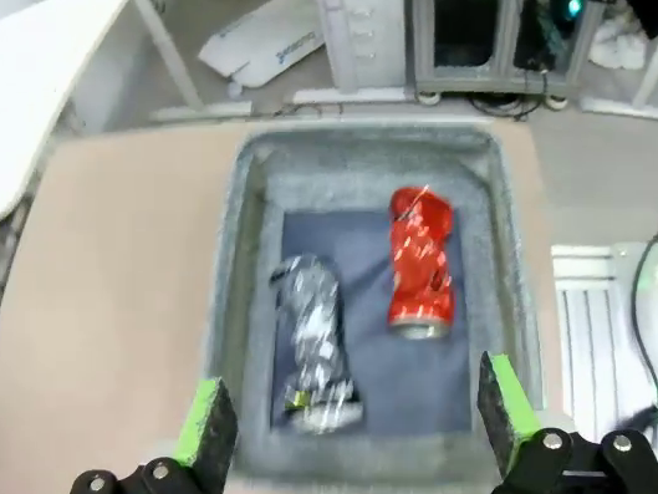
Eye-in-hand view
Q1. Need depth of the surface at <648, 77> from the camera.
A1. Close to 136.3 cm.

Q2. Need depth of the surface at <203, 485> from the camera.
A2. Close to 9.8 cm.

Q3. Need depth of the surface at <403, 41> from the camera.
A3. Close to 140.3 cm.

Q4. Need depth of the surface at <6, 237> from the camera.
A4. Close to 145.4 cm.

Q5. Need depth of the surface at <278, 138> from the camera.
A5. Close to 37.8 cm.

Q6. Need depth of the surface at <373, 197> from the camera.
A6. Close to 41.8 cm.

